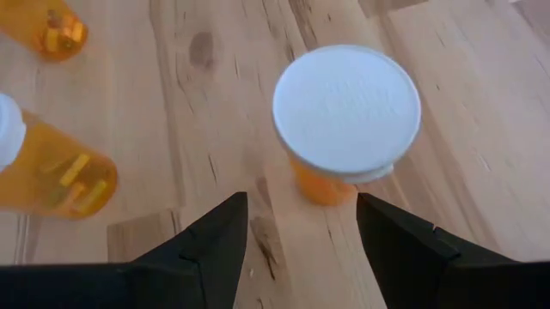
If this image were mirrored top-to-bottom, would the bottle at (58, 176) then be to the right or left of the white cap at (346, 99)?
left
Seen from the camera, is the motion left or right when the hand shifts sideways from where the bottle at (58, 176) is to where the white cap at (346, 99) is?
right
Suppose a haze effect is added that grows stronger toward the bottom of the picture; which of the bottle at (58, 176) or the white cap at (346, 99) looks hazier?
the bottle
